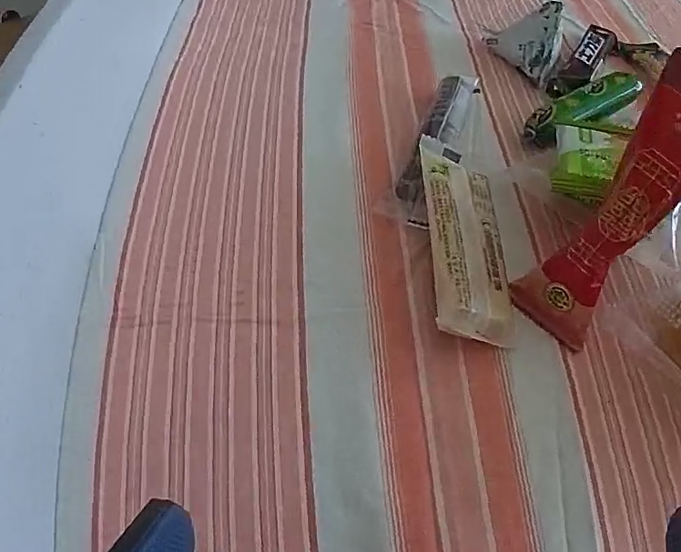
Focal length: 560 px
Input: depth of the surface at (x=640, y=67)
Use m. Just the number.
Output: 0.361
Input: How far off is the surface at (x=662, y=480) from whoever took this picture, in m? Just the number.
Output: 0.188
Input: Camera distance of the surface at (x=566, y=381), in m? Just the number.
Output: 0.214
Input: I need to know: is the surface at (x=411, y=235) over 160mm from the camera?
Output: yes
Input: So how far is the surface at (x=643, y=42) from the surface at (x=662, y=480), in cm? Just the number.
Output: 36.9
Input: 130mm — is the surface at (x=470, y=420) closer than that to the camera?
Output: no
